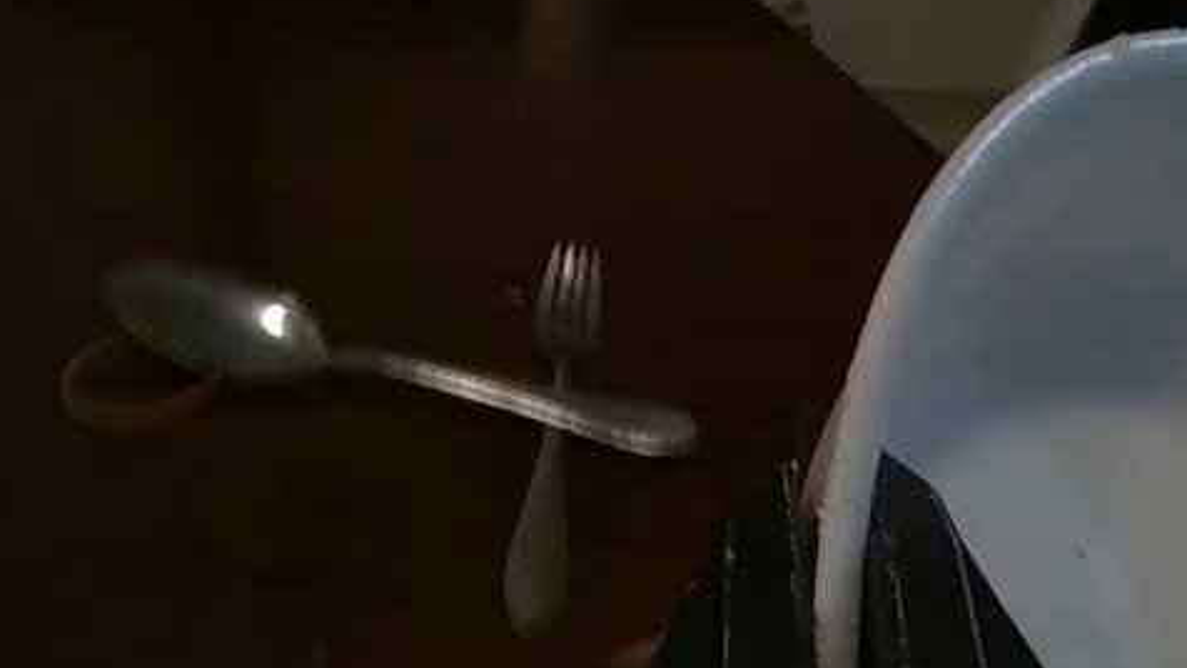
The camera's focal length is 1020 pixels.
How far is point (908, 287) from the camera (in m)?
0.089
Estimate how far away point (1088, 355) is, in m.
0.144
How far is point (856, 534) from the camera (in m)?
0.082
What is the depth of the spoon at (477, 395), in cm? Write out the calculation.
True size ≈ 18.3 cm
Edge pixels: (108, 297), (686, 451)
Size in pixels = √((686 − 108)² + (451 − 297)²) = 598 px
Depth = focal length × true size ÷ size in pixels = 1020 × 18.3 ÷ 598 = 31.2 cm
